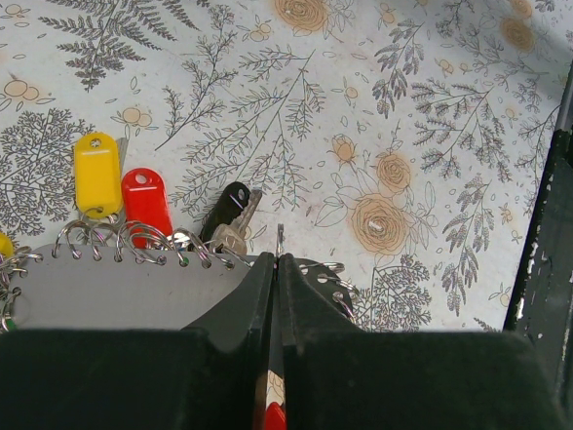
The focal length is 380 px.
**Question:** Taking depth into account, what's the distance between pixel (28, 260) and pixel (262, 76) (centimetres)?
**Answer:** 17.2 cm

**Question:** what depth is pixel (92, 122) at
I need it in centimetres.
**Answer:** 20.7 cm

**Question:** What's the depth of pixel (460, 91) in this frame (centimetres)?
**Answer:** 30.5 cm

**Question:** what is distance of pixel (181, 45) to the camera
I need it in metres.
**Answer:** 0.239 m

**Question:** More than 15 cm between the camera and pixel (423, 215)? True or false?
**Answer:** true

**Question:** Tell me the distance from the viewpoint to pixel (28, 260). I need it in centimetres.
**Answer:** 16.4 cm

